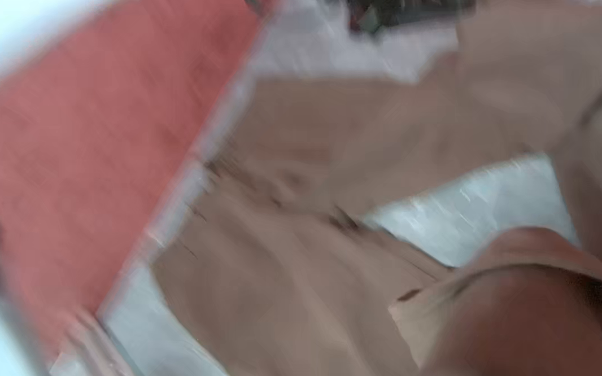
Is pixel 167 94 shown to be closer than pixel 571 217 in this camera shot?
No

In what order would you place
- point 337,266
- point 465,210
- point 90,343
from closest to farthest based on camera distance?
1. point 465,210
2. point 337,266
3. point 90,343

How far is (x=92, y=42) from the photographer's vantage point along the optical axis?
2.106 feet

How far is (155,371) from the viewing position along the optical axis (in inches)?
21.33

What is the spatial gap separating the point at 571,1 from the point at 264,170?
0.420m

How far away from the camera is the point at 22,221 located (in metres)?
0.625

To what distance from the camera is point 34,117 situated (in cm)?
60.9

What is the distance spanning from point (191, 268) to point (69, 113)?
289 millimetres

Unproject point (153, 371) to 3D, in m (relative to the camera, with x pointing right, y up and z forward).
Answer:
(-0.192, -0.231, 0.541)

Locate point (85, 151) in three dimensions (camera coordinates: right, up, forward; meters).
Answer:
(-0.329, 0.052, 0.659)

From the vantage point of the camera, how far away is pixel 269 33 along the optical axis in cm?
73.4

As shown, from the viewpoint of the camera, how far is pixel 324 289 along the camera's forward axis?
41.6cm

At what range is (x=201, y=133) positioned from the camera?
2.574ft

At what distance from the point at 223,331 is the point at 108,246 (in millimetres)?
326

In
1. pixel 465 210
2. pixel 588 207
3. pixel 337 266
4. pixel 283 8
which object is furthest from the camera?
pixel 283 8

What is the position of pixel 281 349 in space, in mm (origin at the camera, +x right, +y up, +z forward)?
(-18, -166, 421)

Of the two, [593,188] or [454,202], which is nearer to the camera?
[593,188]

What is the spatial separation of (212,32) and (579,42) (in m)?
0.623

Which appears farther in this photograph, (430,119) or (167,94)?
(167,94)

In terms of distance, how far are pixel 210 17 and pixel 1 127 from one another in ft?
1.201

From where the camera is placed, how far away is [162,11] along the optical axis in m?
0.700

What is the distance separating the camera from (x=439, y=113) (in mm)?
414

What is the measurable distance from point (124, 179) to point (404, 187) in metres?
0.509
